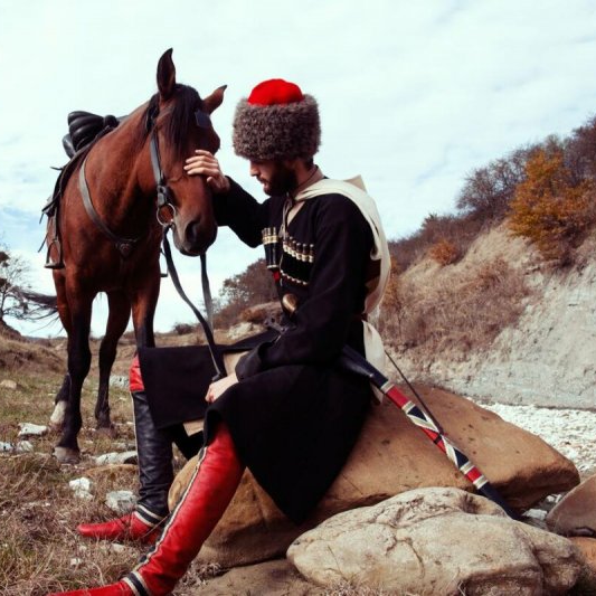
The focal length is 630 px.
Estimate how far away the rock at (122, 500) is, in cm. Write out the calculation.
Edges: (104, 501), (136, 501)
Physical size ≈ 16.0 cm
Apparent size = 136 - 104 = 32 px
Depth = focal length * physical size / apparent size = 630 * 16.0 / 32 = 315.0 cm
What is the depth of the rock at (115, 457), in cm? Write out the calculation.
Edges: (94, 459), (136, 457)
Physical size ≈ 29.5 cm
Apparent size = sqrt((136 - 94)^2 + (459 - 457)^2) = 42 px
Depth = focal length * physical size / apparent size = 630 * 29.5 / 42 = 442.5 cm
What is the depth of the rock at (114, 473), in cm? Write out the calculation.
Edges: (83, 473), (137, 472)
Physical size ≈ 32.6 cm
Apparent size = sqrt((137 - 83)^2 + (473 - 472)^2) = 54 px
Depth = focal length * physical size / apparent size = 630 * 32.6 / 54 = 380.3 cm
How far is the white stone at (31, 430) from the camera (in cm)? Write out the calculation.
Edges: (19, 430), (49, 430)
Physical size ≈ 26.1 cm
Apparent size = 49 - 19 = 30 px
Depth = focal length * physical size / apparent size = 630 * 26.1 / 30 = 548.1 cm
